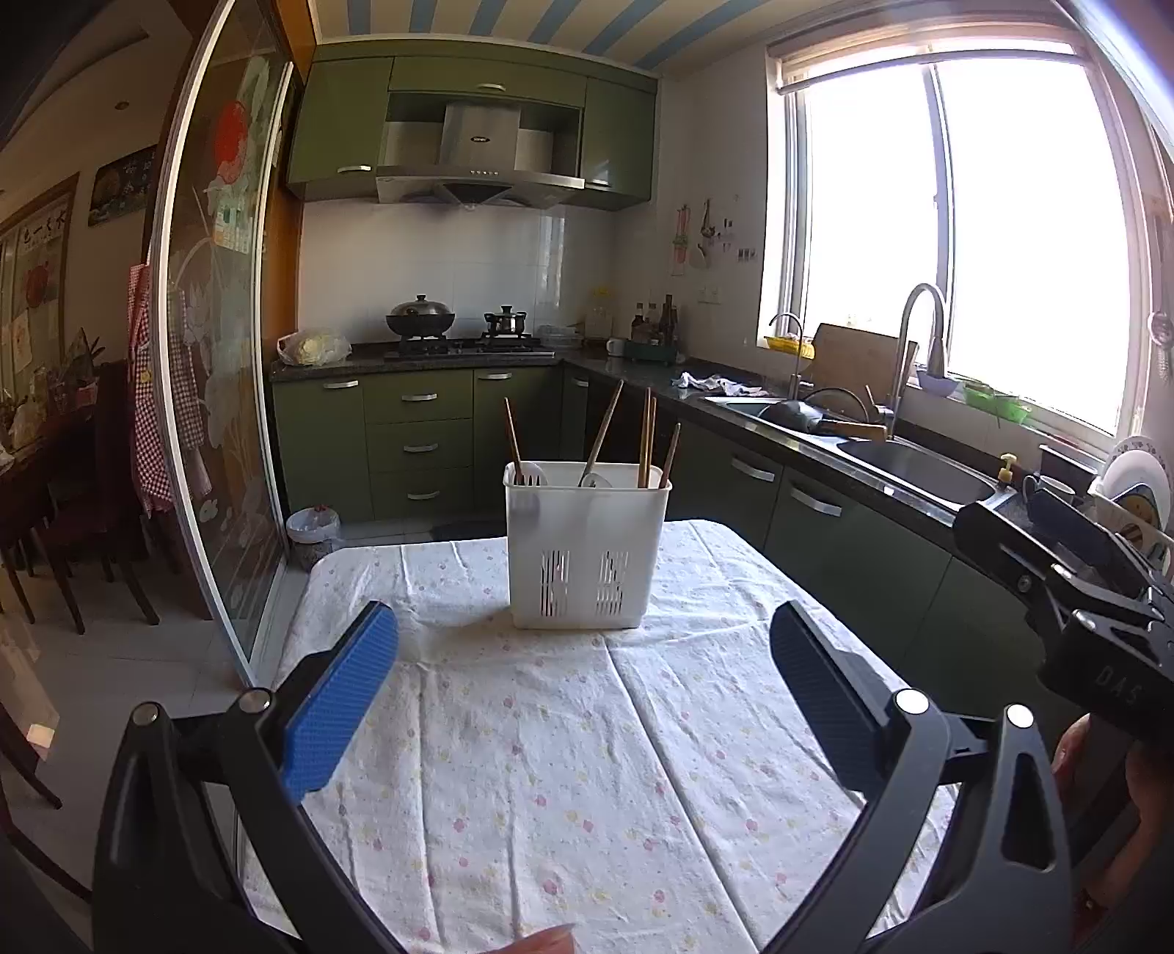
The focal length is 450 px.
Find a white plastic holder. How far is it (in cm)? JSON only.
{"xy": [588, 547], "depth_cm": 39.9}
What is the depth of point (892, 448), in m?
0.954
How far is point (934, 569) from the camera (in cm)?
53.7
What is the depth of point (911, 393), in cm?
101.8
